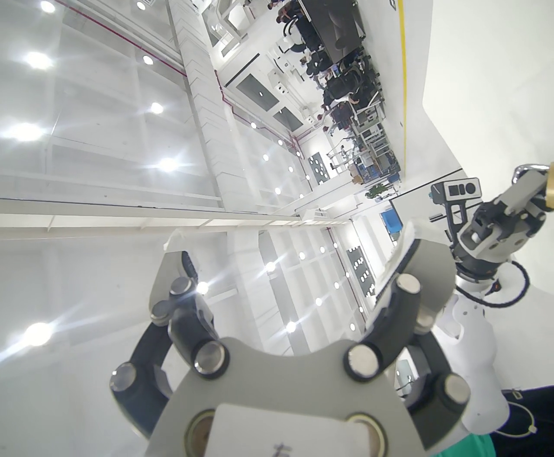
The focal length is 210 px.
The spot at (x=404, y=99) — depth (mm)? 3164 mm.
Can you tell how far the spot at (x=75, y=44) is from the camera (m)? 3.018 m.
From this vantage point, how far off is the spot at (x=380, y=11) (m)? 2.358 m.
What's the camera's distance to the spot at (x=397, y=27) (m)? 2.167 m.
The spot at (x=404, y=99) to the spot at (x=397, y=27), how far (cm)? 121.3 cm.
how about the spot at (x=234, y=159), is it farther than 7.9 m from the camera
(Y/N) N.
